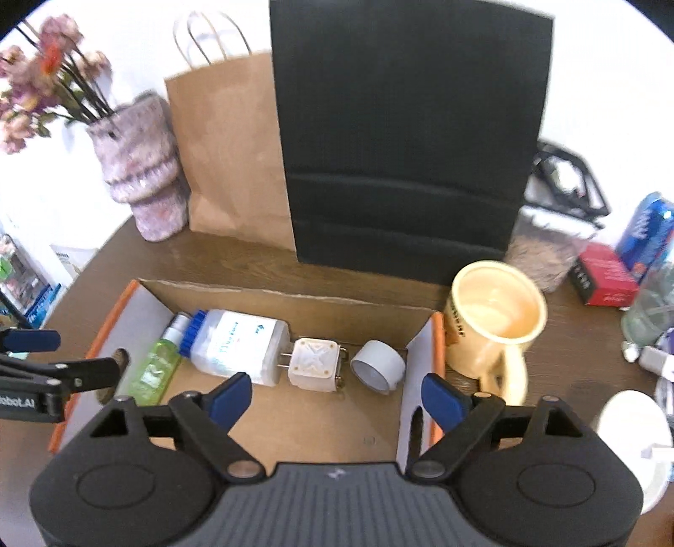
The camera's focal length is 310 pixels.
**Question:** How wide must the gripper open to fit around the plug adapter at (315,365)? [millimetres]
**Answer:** 46 millimetres

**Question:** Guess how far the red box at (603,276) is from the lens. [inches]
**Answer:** 12 inches

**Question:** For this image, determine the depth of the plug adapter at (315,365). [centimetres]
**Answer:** 28 centimetres

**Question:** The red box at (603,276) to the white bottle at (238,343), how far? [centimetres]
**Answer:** 46 centimetres

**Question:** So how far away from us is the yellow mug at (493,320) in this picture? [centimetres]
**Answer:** 30 centimetres

